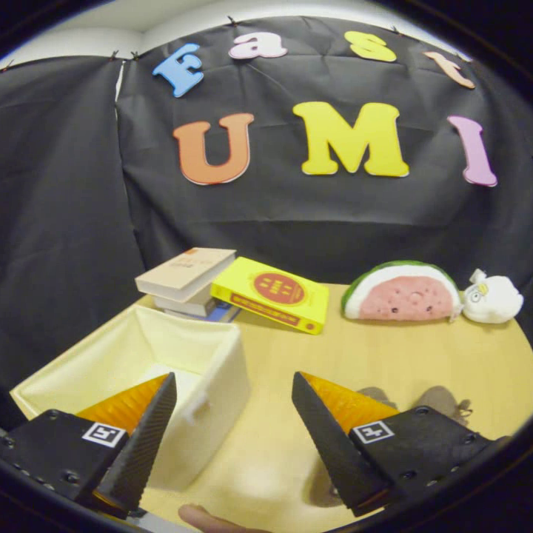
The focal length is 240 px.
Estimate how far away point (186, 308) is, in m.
0.53
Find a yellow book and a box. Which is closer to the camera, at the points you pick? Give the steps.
Yellow book: at (288, 298), depth ≈ 51.4 cm
Box: at (146, 345), depth ≈ 36.5 cm
Comparison: 36.5 < 51.4
Closer: box
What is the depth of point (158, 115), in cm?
77.1
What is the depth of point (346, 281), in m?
0.79
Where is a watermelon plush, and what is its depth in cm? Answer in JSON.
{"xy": [406, 291], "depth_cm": 42.5}
